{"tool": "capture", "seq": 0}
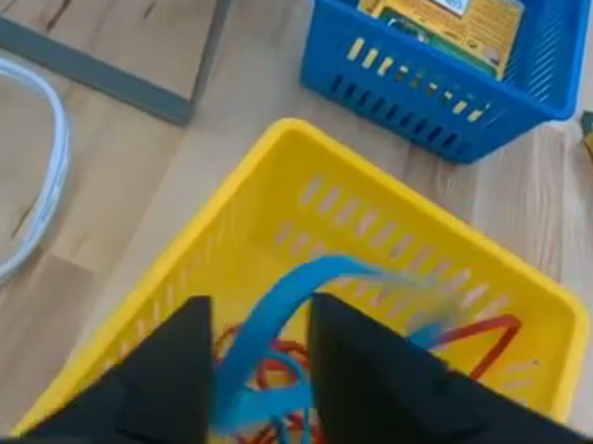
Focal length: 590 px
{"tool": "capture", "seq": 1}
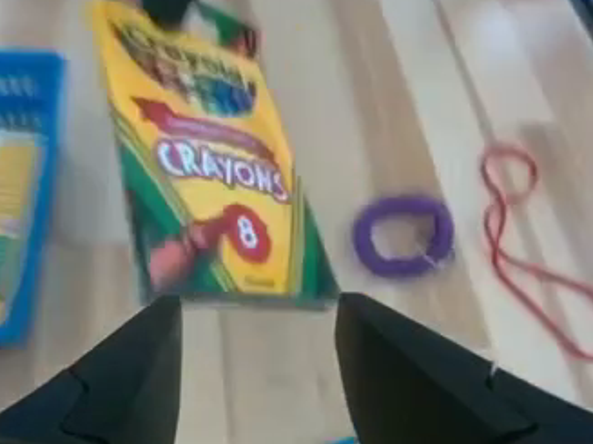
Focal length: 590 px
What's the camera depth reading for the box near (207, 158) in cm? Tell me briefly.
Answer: Estimated at 17.0 cm.
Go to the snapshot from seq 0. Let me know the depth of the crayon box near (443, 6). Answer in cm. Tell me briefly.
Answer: Depth: 31.0 cm.
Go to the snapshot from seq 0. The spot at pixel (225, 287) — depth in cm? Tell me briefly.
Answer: Somewhere near 21.6 cm.
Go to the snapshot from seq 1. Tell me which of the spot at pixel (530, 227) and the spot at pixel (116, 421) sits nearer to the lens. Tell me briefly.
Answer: The spot at pixel (116, 421) is the nearer one.
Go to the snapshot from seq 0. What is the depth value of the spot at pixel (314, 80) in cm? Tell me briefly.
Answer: Estimated at 27.7 cm.
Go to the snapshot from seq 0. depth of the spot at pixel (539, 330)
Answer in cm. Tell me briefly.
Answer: Roughly 19.7 cm from the viewpoint.
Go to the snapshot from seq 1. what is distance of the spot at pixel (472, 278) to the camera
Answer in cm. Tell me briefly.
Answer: About 32.2 cm from the camera.
